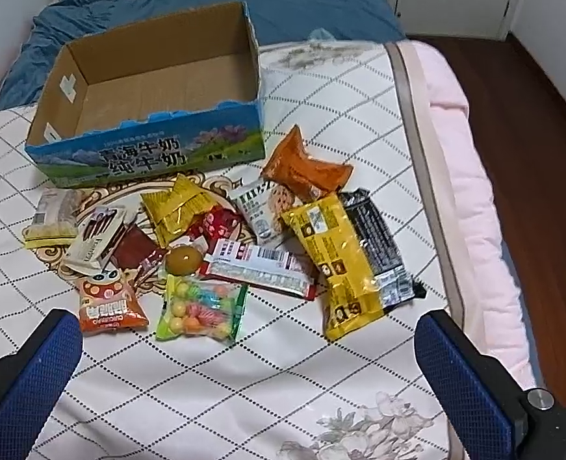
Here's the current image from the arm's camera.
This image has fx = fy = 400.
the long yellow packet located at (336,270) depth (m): 0.417
